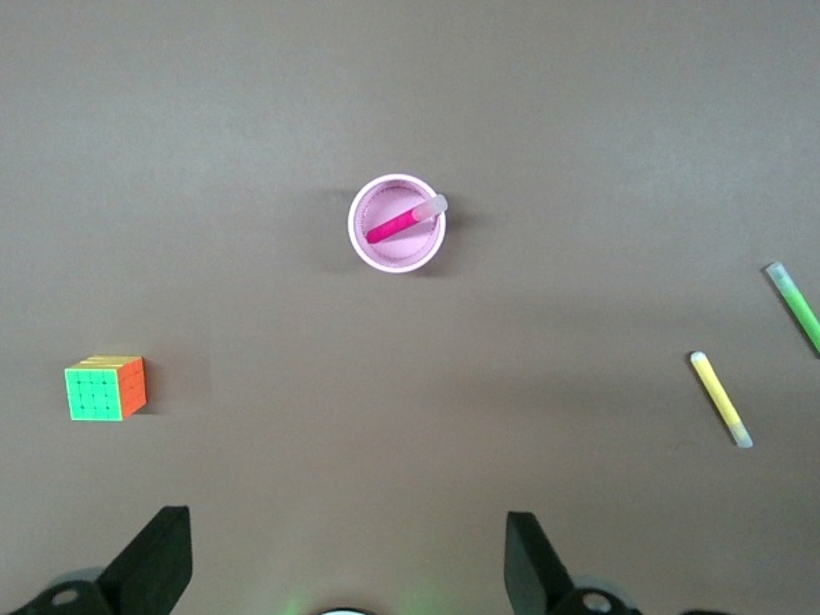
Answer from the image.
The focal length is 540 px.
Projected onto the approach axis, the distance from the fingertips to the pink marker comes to 341 mm.
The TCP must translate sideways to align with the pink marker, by 50 mm right.
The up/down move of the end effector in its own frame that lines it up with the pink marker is 149 mm up.
